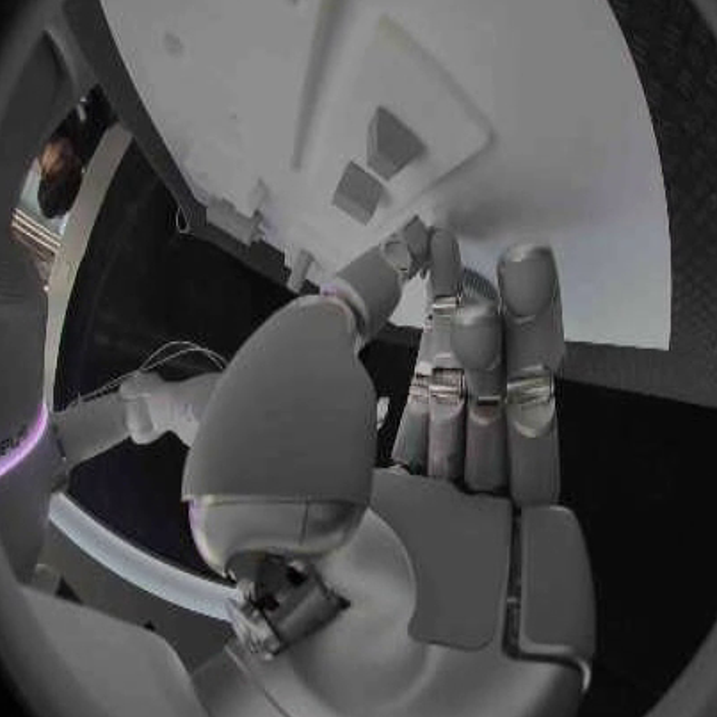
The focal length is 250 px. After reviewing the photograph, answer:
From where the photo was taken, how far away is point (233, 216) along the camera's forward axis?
0.227m

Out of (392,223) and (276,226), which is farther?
(276,226)

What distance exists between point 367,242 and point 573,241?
145 millimetres

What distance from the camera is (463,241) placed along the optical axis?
127 mm

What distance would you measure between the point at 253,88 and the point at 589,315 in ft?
0.737

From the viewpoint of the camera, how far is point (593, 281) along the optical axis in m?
0.087

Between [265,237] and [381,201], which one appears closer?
[381,201]

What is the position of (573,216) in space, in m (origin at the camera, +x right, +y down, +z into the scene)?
(0.090, -0.047, 0.067)

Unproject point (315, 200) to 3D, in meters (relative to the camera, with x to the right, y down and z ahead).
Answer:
(-0.034, -0.094, 0.162)

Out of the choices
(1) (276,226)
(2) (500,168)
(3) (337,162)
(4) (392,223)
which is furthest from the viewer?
(1) (276,226)

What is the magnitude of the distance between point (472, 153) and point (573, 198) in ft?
0.149

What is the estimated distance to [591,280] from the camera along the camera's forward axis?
0.087 meters

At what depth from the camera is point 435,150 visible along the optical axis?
0.075m

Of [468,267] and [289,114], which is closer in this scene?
[289,114]

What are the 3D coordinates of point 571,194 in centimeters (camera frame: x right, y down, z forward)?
(8.3, -5.0, 6.0)

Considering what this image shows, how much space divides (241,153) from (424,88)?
15.1 cm

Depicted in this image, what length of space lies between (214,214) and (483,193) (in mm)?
264

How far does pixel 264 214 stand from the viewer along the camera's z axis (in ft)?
0.781

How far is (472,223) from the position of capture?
11.0 cm

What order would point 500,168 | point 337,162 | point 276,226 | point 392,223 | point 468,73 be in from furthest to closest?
point 276,226
point 392,223
point 337,162
point 500,168
point 468,73

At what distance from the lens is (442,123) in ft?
0.209

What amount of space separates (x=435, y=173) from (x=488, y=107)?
0.108 ft

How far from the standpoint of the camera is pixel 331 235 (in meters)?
0.203
